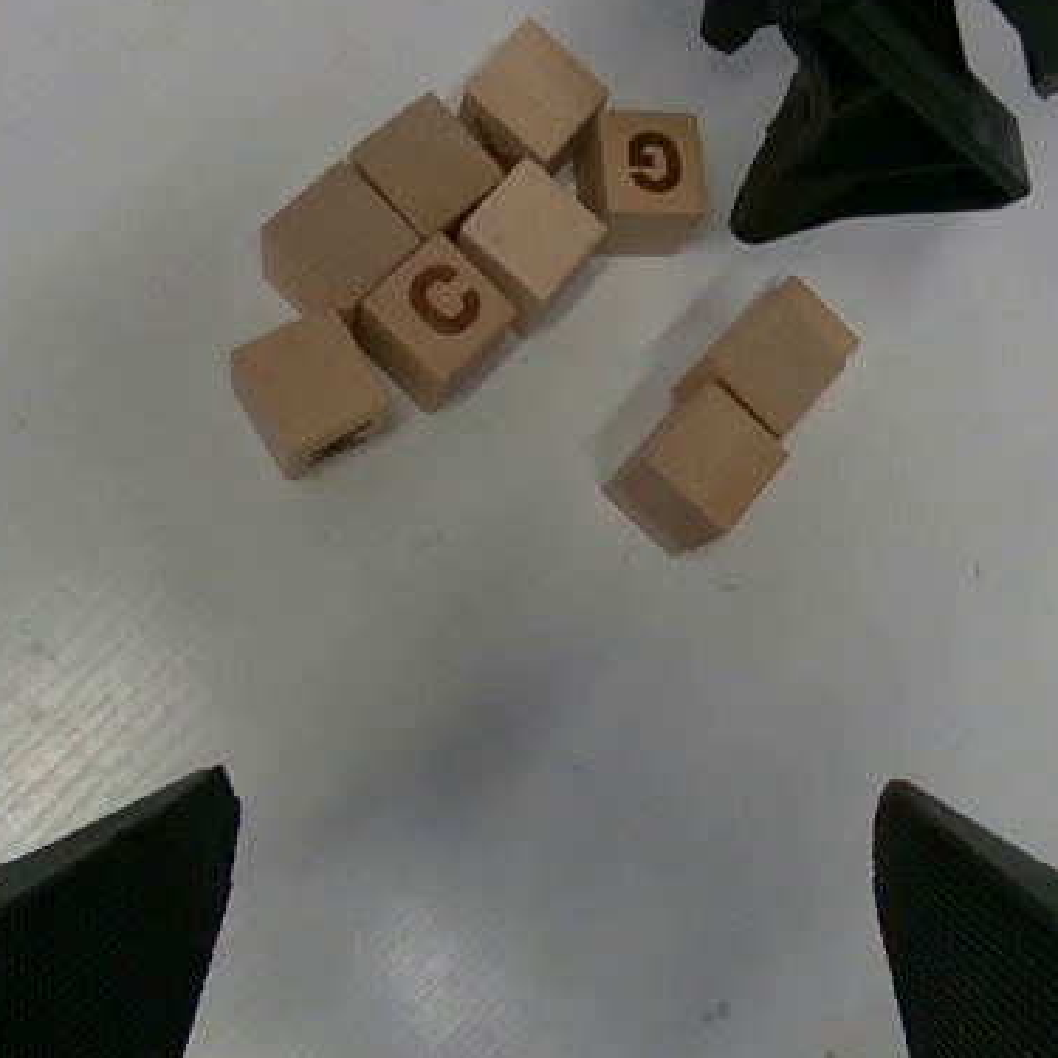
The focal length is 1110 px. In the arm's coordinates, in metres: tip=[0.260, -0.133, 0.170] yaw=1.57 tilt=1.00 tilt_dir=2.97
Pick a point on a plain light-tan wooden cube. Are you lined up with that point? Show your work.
Plain light-tan wooden cube: pixel (785, 348)
Going straight down, the gripper lands at: (425, 786)
Error right in the image ≈ 0.089 m
Error up in the image ≈ 0.118 m
Image right, in the arm's axes = (cos(yaw), sin(yaw)) = (cos(1.57), sin(1.57)) = (0.001, 1.000)
Image up, in the arm's axes = (-sin(yaw), cos(yaw)) = (-1.000, 0.001)
Move = error right × image right + error up × image up = 0.089 × (0.001, 1.000) + 0.118 × (-1.000, 0.001) = (-0.118, 0.089) m
Target = tip + move = (0.260, -0.133) + (-0.118, 0.089) = (0.142, -0.044) m
Distance to move = √((-0.118)² + 0.089²) = 0.148 m
Lined up (within 0.02 m)? 0.148 ≥ 0.02, so no
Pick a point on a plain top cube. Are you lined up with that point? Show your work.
Plain top cube: pixel (529, 235)
Going straight down, the gripper lands at: (425, 786)
Error right in the image ≈ 0.021 m
Error up in the image ≈ 0.148 m
Image right, in the arm's axes = (cos(yaw), sin(yaw)) = (cos(1.57), sin(1.57)) = (0.001, 1.000)
Image up, in the arm's axes = (-sin(yaw), cos(yaw)) = (-1.000, 0.001)
Move = error right × image right + error up × image up = 0.021 × (0.001, 1.000) + 0.148 × (-1.000, 0.001) = (-0.148, 0.021) m
Target = tip + move = (0.260, -0.133) + (-0.148, 0.021) = (0.112, -0.112) m
Distance to move = √((-0.148)² + 0.021²) = 0.149 m
Lined up (within 0.02 m)? 0.149 ≥ 0.02, so no
